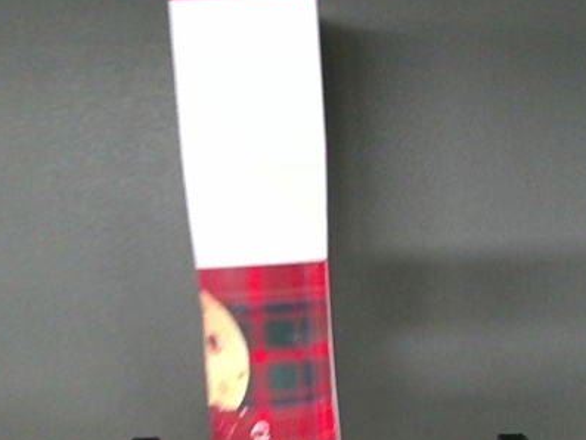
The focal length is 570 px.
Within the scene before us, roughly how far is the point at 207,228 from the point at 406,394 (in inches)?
5.33

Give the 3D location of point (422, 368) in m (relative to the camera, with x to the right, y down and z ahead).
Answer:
(0.058, 0.066, 0.247)

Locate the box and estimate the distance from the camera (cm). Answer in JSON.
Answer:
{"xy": [253, 186], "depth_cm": 16.2}

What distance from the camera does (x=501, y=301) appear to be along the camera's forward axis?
0.24 meters

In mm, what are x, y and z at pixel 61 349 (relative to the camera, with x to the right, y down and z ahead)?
(-99, 56, 257)

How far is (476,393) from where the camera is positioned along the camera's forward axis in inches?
9.67

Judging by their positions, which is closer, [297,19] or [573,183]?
[297,19]

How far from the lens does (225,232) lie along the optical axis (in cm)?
16.3

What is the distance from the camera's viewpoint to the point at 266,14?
0.16 meters

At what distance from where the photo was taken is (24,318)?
257 mm

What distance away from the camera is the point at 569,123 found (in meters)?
0.24

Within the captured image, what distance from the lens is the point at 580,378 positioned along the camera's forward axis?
242 mm

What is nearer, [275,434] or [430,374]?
[275,434]

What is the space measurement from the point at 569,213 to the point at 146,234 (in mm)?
183

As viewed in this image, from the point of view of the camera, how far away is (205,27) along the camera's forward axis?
16.1 centimetres

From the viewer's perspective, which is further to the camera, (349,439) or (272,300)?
(349,439)

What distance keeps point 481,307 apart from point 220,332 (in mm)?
131

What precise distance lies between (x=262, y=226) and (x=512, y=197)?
13.2cm
